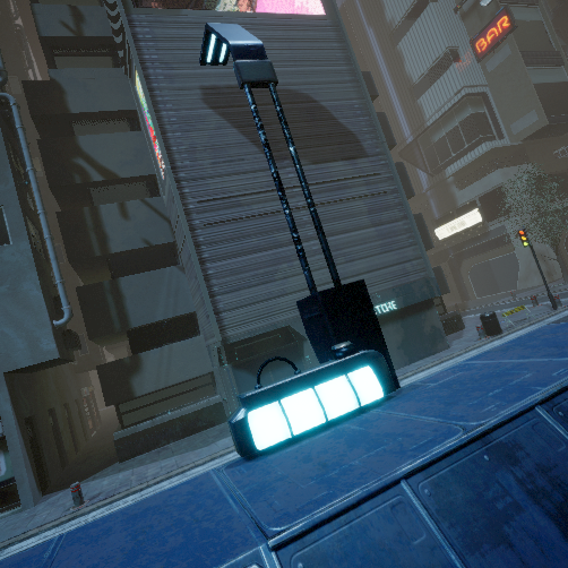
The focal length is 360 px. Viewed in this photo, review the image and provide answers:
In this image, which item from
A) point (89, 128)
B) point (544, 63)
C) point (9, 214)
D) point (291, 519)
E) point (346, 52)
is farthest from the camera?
point (544, 63)

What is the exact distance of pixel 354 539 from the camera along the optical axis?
1.43 m

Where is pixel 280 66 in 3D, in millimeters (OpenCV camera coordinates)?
(-198, -8687, 14889)

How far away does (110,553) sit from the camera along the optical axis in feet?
5.41

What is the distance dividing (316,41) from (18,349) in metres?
16.4

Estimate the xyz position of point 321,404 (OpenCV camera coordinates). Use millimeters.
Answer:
(269, 876, 2597)

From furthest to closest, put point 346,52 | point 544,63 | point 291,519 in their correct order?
1. point 544,63
2. point 346,52
3. point 291,519

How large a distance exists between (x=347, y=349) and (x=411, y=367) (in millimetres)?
11804

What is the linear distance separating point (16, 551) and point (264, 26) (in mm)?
18513

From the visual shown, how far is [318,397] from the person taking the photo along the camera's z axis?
2.62 meters

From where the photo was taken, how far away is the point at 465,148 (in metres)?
34.1

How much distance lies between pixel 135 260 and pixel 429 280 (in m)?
12.0

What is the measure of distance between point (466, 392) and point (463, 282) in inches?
1502

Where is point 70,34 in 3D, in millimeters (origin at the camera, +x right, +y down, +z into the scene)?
(-8942, -10392, 15187)

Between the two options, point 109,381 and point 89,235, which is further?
point 89,235

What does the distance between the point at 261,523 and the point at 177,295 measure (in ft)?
44.0

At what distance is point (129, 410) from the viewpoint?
1305cm

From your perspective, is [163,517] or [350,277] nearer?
[163,517]

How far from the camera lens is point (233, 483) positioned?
81.8 inches

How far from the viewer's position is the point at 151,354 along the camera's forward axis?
44.0 feet

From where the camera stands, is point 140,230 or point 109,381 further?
point 140,230

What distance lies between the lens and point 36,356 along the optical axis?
35.5 ft

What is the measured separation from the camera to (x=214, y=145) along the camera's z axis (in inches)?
513
